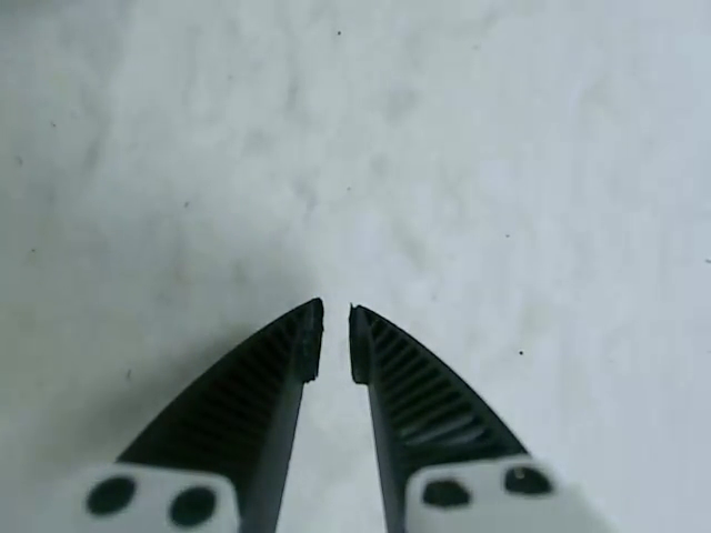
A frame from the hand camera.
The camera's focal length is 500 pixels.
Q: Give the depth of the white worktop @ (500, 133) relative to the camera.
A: 17.3 cm
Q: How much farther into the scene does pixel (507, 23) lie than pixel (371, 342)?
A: 6.0 cm
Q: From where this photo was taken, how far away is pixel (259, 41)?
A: 15.0 cm
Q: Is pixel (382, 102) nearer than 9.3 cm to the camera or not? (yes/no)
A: no
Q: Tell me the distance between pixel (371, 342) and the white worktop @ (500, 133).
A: 9.5 cm
